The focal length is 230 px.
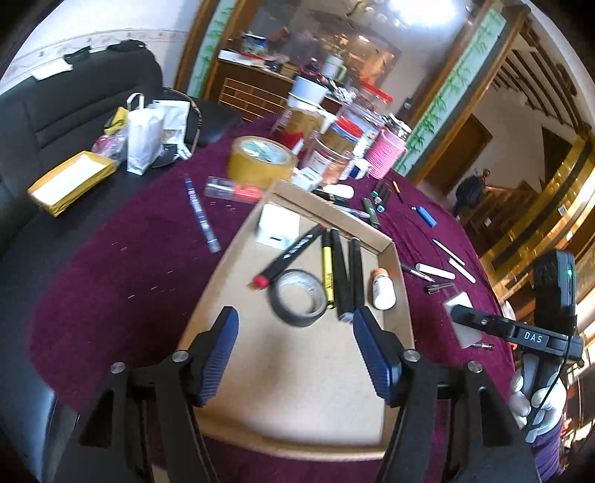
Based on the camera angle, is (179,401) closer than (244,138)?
Yes

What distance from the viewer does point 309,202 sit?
12.75 inches

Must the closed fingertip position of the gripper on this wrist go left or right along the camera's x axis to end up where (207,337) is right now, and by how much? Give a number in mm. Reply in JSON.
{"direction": "left", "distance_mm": 37}

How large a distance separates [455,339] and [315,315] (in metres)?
0.304

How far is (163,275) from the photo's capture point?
0.193 metres

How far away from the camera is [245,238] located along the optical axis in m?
0.248

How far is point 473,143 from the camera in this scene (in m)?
3.438

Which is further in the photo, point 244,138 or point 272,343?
point 244,138

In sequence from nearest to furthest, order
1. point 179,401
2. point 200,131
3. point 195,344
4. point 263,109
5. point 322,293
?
point 179,401, point 195,344, point 322,293, point 200,131, point 263,109

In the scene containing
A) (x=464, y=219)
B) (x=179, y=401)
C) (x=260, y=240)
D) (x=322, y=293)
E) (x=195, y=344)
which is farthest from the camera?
(x=464, y=219)

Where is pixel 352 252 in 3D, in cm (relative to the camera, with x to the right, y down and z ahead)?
(8.0, 0.3, 32.1)

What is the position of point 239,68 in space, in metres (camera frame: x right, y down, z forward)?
(-0.324, -1.047, 0.978)

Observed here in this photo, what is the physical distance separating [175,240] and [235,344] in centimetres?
12.7

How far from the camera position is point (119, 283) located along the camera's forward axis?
0.540 ft

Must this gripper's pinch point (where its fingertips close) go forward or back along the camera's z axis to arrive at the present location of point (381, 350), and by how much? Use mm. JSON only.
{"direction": "back", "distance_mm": 51}

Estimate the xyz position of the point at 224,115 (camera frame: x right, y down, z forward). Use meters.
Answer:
(-0.384, -0.719, 1.025)

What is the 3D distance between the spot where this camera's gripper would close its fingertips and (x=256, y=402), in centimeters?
9.4

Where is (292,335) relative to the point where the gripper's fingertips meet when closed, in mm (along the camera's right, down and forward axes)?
(-3, 46, 75)

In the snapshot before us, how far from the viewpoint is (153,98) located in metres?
0.863

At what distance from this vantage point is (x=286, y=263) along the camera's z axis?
0.802ft

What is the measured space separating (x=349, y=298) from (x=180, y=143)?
997mm

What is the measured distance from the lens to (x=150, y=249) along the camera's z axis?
20.1 cm

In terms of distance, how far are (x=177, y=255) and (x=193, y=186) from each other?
0.120m

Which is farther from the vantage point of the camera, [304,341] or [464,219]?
[464,219]

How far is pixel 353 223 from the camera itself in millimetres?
331

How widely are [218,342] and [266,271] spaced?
14.2cm

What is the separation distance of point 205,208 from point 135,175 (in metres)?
0.646
